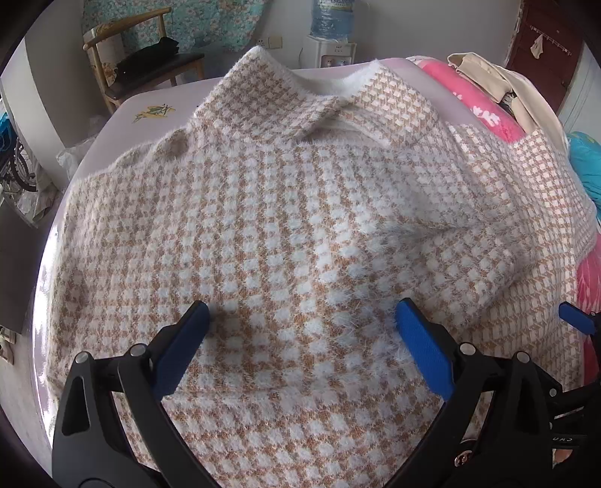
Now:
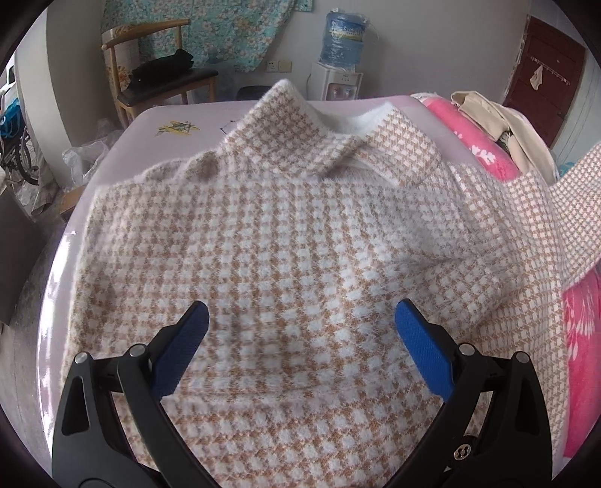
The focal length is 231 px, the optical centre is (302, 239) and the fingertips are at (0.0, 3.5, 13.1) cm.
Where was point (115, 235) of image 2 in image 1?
[87, 228]
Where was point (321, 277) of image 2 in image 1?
[292, 255]
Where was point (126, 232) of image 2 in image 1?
[95, 223]
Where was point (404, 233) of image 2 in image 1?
[394, 198]
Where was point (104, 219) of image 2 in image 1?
[78, 214]
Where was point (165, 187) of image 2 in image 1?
[131, 172]
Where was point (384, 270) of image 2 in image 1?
[367, 244]
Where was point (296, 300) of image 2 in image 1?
[262, 284]
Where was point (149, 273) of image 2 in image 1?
[116, 264]
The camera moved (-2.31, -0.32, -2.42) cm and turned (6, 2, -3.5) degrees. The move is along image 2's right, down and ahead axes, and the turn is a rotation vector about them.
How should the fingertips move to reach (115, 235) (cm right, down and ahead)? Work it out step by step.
Same point in image 1: (87, 228)
Lens distortion: too large to triangulate
Estimated depth ≈ 14.1 cm
Right of the camera ≈ -15.0 cm
Down from the camera ≈ -0.4 cm
Offset = (right, down, depth) - fingertips = (-15.0, -0.4, 14.1) - (0.0, 3.5, 13.1) = (-15.0, -3.9, 1.0) cm
Between the fingers? no
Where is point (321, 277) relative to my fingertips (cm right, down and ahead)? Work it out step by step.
Same point in image 1: (292, 255)
Lens distortion: small
Without the rotation = (292, 255) rotated by (-6, -2, 3.5) degrees = (282, 279)
Disparity in x = 282 - 321 = -39 px
Pixels from centre = 282 - 302 = -20 px
Depth = (focal length × move right - pixels from centre × move ahead) / disparity = (231 × (-2.31) - (-20) × (-2.42)) / (-39) = (-533.61 - 48.4) / (-39) = -582.01 / (-39) = 14.9 cm
Right of the camera = (x - centre x) × depth / focal length = (321 - 302) × 14.9 / 231 = 1.2 cm
Down from the camera = (y - centre y) × depth / focal length = (277 - 239) × 14.9 / 231 = 2.5 cm
Offset = (right, down, depth) - fingertips = (1.2, 2.5, 14.9) - (0.0, 3.5, 13.1) = (1.2, -1.0, 1.8) cm
Between the fingers? no
